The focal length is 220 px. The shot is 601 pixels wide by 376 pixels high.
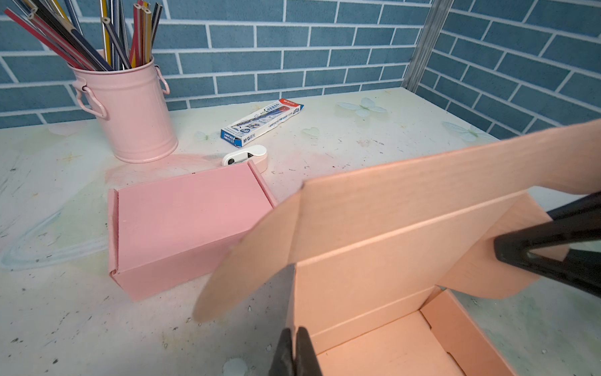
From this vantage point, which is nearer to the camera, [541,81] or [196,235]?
[196,235]

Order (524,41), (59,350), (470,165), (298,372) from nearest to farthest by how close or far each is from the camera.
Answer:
1. (298,372)
2. (470,165)
3. (59,350)
4. (524,41)

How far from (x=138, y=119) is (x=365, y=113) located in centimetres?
45.5

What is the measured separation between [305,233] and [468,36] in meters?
0.781

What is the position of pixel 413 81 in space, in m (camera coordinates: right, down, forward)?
(0.355, -0.309, 0.752)

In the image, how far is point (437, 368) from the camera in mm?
185

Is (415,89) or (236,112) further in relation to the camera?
(415,89)

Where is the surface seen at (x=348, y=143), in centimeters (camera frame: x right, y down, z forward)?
(9.1, -7.7, 44.3)

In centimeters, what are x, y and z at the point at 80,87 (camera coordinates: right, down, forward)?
(-26.1, -11.1, 26.8)

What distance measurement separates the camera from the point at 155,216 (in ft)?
0.701

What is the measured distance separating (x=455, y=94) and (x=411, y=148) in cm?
34.3

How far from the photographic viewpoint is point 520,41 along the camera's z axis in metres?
0.535

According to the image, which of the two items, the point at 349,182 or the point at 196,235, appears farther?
the point at 196,235

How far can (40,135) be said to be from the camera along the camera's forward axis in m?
0.364

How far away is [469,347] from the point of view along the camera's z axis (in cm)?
18.0

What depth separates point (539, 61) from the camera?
0.513m

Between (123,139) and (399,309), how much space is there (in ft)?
1.289

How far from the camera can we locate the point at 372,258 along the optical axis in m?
0.110

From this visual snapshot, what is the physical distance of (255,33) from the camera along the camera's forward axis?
494 mm

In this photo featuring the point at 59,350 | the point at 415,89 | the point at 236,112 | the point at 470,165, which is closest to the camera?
the point at 470,165

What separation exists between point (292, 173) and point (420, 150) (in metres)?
0.270

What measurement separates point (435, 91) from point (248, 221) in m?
0.731

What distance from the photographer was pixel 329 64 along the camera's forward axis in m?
0.613
